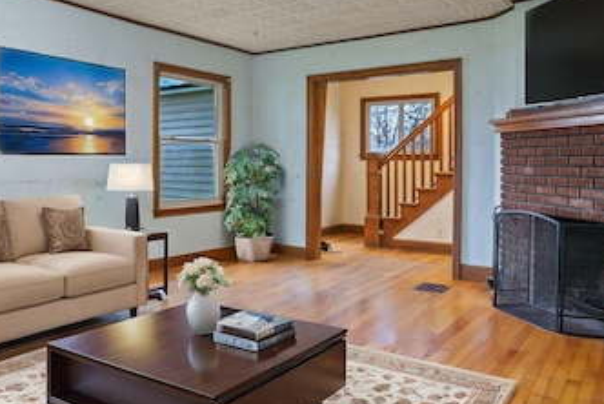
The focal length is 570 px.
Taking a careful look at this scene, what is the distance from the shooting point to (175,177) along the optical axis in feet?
20.4

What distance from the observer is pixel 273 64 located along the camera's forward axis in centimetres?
705

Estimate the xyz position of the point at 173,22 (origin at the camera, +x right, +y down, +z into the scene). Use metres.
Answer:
(-1.29, -1.80, 5.47)

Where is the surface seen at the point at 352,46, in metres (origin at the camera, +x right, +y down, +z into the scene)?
(0.55, -1.78, 6.48)

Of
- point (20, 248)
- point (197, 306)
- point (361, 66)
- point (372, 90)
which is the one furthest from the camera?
point (372, 90)

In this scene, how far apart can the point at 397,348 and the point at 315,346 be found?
142 centimetres

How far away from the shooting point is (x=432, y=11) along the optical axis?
17.6 ft

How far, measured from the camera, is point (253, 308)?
15.1ft

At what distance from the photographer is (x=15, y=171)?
14.3ft

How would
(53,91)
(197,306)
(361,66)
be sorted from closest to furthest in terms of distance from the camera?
(197,306), (53,91), (361,66)

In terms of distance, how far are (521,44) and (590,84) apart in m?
1.08

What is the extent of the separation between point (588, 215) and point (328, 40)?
3.33 meters

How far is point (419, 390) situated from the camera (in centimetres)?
312

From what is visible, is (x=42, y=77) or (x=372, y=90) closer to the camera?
(x=42, y=77)

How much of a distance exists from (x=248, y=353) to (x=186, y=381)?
14.7 inches

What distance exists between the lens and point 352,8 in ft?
16.9

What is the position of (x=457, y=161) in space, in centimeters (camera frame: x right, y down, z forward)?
(153, -43, 597)

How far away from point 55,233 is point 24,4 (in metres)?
1.96

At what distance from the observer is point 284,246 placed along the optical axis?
23.4 feet

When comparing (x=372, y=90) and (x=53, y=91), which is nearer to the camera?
(x=53, y=91)

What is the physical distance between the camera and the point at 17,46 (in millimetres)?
4296

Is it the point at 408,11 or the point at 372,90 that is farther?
the point at 372,90

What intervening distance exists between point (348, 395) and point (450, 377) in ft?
2.10
